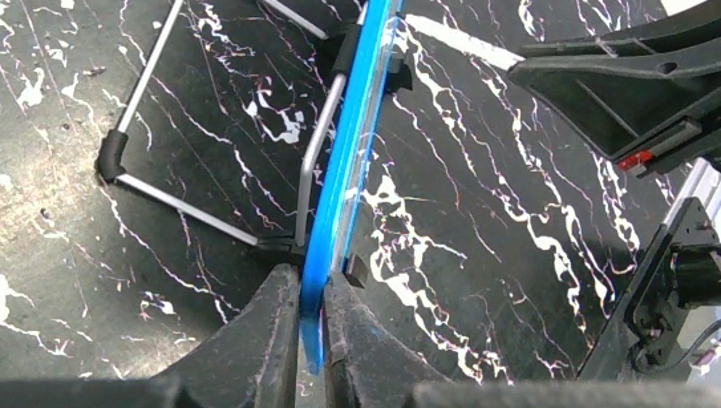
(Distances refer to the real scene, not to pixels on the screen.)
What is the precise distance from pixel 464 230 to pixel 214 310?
0.209 m

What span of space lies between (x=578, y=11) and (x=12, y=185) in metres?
0.533

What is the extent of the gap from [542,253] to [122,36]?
1.208ft

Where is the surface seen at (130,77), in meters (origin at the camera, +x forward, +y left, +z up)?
(0.311, 0.128, 0.070)

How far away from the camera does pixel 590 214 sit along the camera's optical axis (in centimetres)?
54.8

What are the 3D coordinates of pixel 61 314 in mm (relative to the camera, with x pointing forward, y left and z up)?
(273, 148, -55)

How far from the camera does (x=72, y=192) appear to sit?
0.284 m

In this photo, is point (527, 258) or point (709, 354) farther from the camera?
point (709, 354)

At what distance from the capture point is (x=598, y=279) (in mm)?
541

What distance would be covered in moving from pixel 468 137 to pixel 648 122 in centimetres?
15.6

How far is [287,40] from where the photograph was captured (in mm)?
377

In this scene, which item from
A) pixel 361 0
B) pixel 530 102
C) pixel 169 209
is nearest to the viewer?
pixel 169 209

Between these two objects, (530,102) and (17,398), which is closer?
(17,398)

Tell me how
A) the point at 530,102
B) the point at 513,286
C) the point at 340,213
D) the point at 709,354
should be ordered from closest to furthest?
the point at 340,213
the point at 513,286
the point at 530,102
the point at 709,354

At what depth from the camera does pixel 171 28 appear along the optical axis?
12.97 inches

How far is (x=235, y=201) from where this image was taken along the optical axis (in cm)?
33.8

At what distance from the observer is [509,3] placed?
0.523m

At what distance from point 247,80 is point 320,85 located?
5.4cm

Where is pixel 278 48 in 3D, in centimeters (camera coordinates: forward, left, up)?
(37.1, 5.4, 10.1)

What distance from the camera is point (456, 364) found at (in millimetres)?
422

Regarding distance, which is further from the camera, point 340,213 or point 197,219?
point 197,219

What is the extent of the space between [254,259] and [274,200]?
0.040 meters

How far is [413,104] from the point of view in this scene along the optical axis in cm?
43.6
